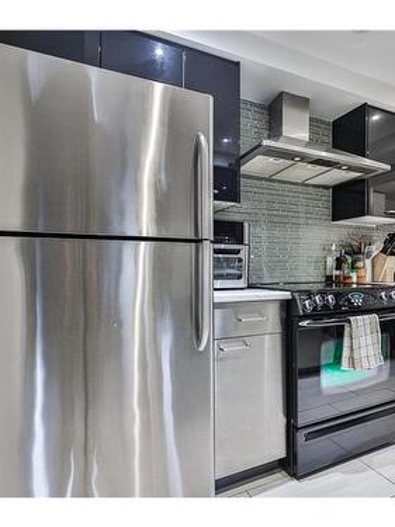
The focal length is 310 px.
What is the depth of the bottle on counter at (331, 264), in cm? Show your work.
Opposite edges: (332, 242), (332, 282)
Real span ~ 31.7 cm
Apparent span = 282 - 242 = 40 px
Distance from the camera = focal length * real span / apparent span = 310 * 31.7 / 40 = 245.7 cm
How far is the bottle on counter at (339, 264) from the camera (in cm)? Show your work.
Opposite edges: (342, 249), (337, 283)
Real span ~ 27.5 cm
Apparent span = sqrt((342 - 337)**2 + (283 - 249)**2) = 34 px
Distance from the camera = focal length * real span / apparent span = 310 * 27.5 / 34 = 250.7 cm
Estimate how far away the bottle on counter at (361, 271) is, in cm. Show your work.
Opposite edges: (359, 256), (363, 284)
Real span ~ 22.3 cm
Apparent span = sqrt((363 - 359)**2 + (284 - 256)**2) = 28 px
Distance from the camera = focal length * real span / apparent span = 310 * 22.3 / 28 = 246.9 cm
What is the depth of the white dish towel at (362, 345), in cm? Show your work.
Opposite edges: (362, 315), (362, 370)
Real span ~ 30.3 cm
Apparent span = 370 - 315 = 55 px
Distance from the camera = focal length * real span / apparent span = 310 * 30.3 / 55 = 170.8 cm
